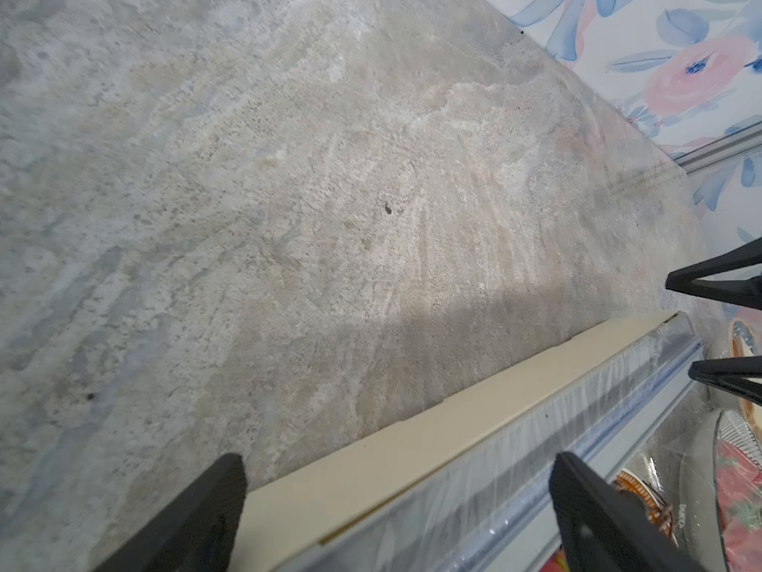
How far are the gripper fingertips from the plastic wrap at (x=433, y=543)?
~3.0 centimeters

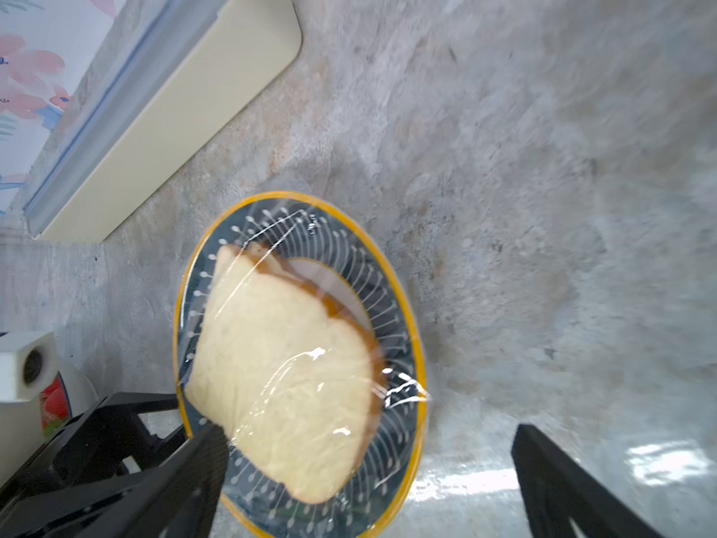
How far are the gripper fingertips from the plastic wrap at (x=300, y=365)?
~7.7 centimeters

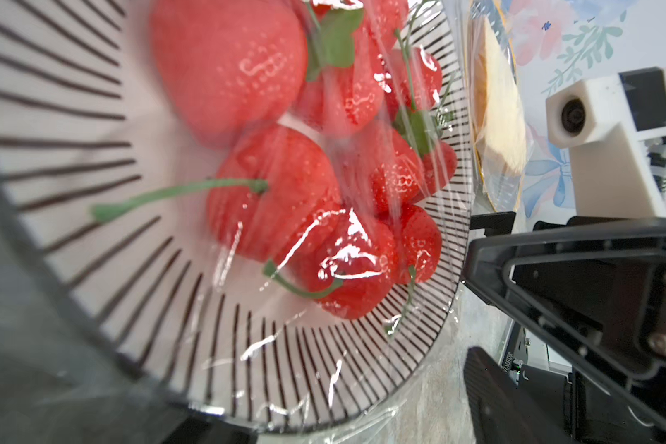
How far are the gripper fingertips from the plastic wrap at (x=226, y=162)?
~7.4 centimeters

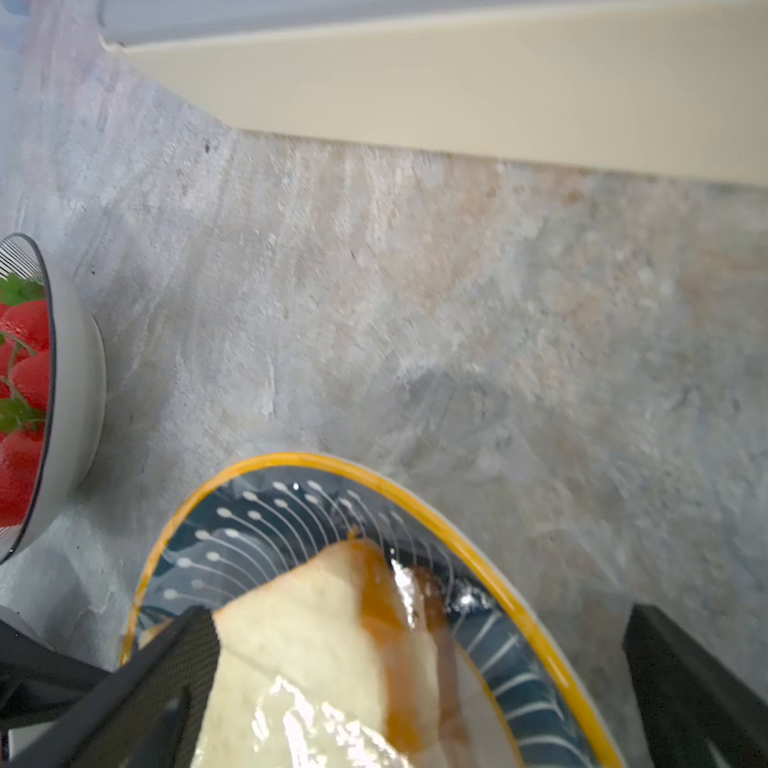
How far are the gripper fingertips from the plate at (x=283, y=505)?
~6.8 centimeters

